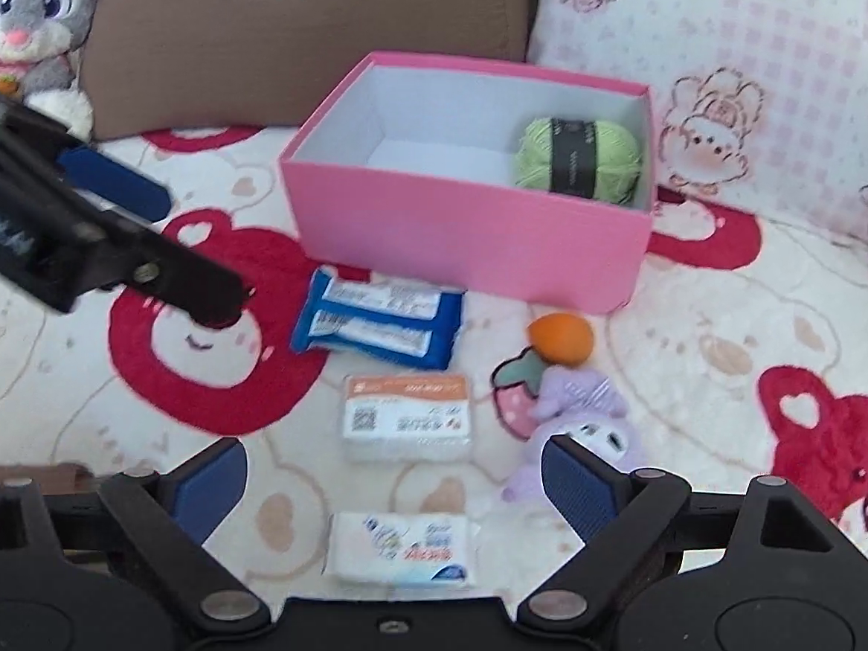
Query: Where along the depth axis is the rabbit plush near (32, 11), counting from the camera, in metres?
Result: 0.545m
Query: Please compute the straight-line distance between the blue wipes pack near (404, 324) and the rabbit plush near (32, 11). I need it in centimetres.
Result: 66.0cm
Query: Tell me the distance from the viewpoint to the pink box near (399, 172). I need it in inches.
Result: 15.0in
